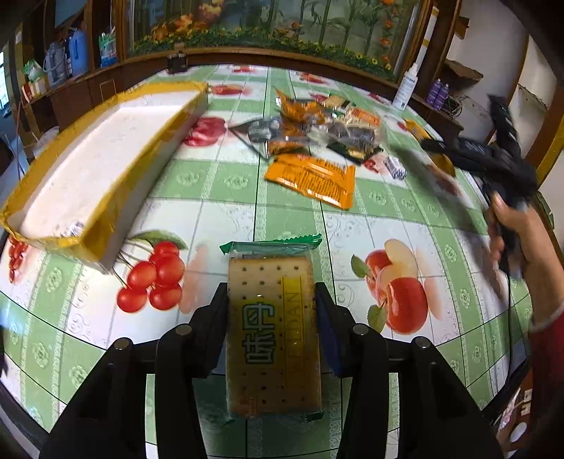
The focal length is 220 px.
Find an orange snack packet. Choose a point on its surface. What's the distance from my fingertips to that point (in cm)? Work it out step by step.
Where the fingertips would meet: at (270, 288), depth ≈ 13.1 cm
Orange snack packet: at (300, 179), depth ≈ 20.4 cm
Ahead = object depth - fingertip depth = 20.4 - 13.1 = 7.3 cm
Right of the fingertips ≈ 2.8 cm
Down from the fingertips ≈ -8.5 cm
Distance = √(ahead² + right² + down²) = √(7.3² + 2.8² + (-8.5)²) = 11.5 cm
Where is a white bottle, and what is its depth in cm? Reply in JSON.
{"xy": [404, 93], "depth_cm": 46.7}
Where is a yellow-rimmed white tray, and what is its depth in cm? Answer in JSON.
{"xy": [136, 145], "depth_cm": 21.7}
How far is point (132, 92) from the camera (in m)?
0.257
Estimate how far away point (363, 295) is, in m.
0.151
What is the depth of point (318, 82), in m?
0.484
